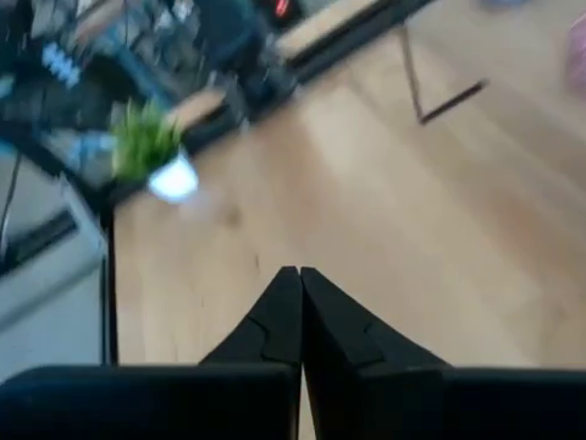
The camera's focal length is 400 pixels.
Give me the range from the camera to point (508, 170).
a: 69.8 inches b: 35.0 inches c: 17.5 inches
c
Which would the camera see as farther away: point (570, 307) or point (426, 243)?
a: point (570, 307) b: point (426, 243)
b
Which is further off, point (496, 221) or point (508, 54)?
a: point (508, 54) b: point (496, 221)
a
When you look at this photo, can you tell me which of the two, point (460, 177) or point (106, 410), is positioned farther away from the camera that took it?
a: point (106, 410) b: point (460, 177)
b
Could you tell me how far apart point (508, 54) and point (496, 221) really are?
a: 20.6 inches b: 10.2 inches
b
